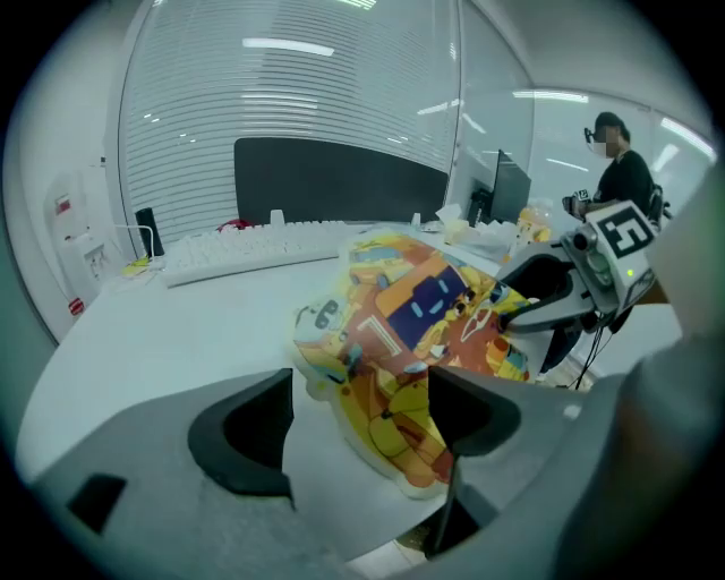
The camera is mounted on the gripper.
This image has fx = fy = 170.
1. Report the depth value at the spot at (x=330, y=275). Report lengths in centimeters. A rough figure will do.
26cm
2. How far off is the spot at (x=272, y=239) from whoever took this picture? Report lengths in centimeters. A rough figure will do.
28cm
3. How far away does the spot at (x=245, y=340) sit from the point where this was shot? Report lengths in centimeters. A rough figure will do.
14cm
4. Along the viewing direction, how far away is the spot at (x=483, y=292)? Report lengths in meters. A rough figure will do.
0.14m
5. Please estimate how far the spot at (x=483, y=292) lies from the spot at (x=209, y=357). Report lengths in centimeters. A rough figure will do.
25cm
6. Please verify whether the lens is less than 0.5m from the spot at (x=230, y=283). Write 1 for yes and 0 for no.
1
